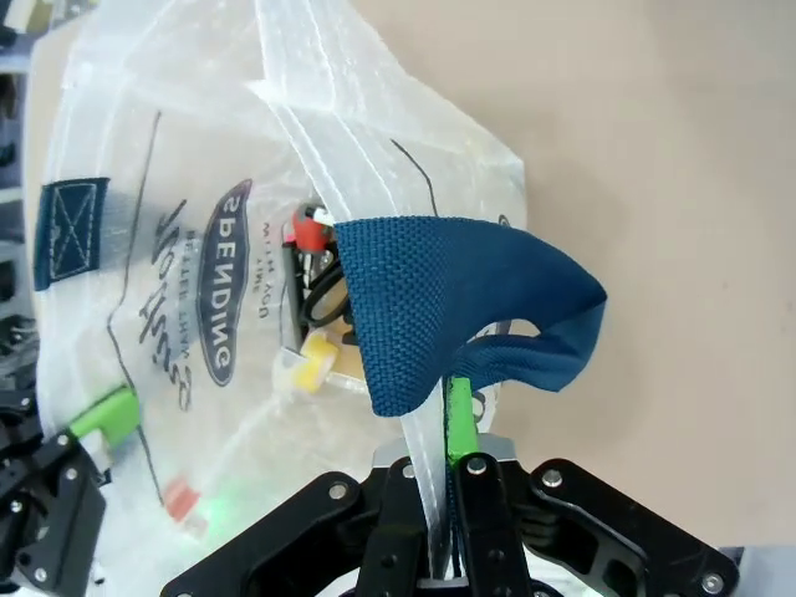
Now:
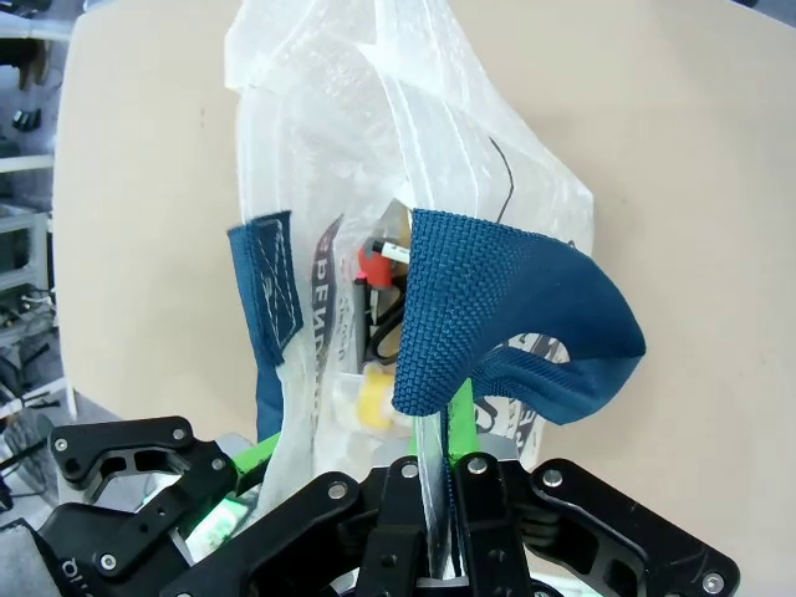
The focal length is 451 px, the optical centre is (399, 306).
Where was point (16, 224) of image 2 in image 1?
[2, 257]
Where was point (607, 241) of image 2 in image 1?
[538, 180]
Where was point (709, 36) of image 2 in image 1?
out of view
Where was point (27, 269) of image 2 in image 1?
[14, 300]
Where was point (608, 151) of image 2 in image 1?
[528, 92]
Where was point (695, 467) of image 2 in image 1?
[670, 407]
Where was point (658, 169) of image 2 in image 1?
[581, 103]
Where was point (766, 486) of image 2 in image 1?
[752, 423]
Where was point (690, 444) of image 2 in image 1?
[660, 383]
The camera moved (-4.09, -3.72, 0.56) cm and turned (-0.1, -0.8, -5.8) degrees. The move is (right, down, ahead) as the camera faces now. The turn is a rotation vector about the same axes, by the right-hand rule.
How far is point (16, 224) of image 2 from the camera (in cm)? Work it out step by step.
Same point in image 1: (2, 257)
Lens distortion: too large to triangulate
Estimated depth ≈ 166.5 cm
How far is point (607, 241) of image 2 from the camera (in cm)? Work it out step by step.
Same point in image 1: (538, 180)
Lens distortion: too large to triangulate
Estimated depth ≈ 33.3 cm
